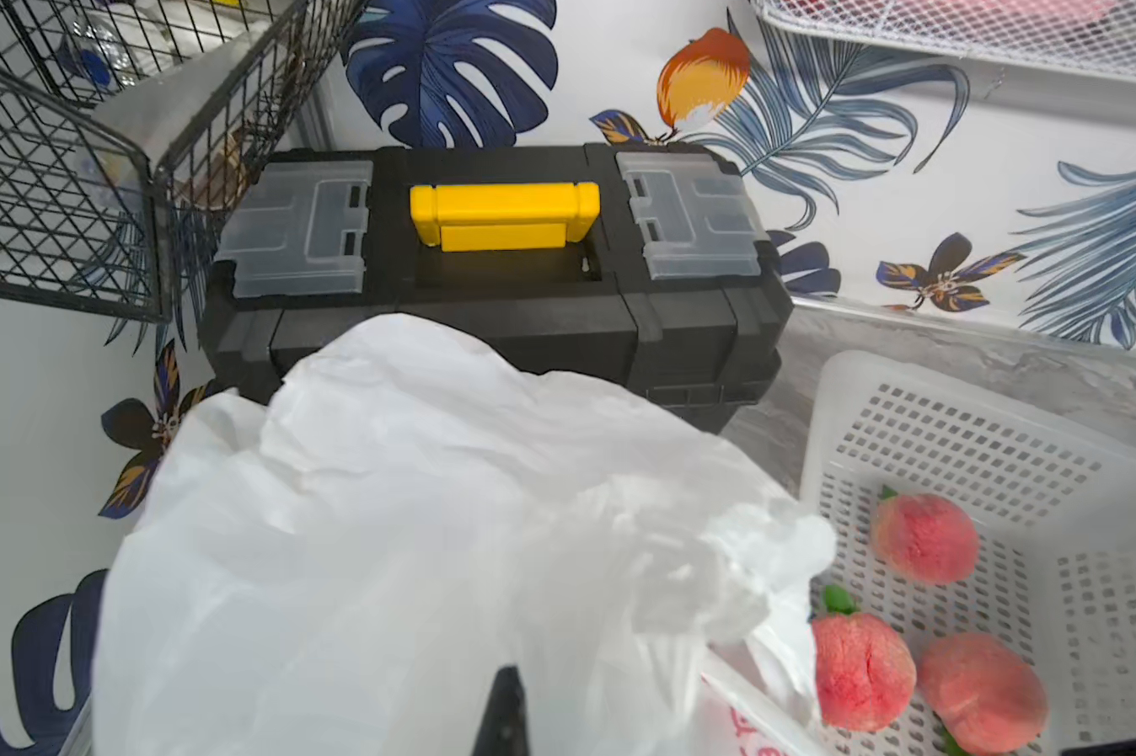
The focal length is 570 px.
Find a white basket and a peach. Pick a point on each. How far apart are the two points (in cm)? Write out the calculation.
White basket: at (1091, 583), depth ≈ 44.9 cm
Peach: at (979, 681), depth ≈ 38.0 cm
Offset in the image plane ≈ 14.9 cm
Depth offset = 44.9 − 38.0 = 6.9 cm
Total distance = √(offset in the image plane² + depth offset²) = √(14.9² + 6.9²) = 16.4 cm
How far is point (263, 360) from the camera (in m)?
0.348
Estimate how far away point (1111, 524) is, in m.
0.452
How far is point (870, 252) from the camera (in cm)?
60.1
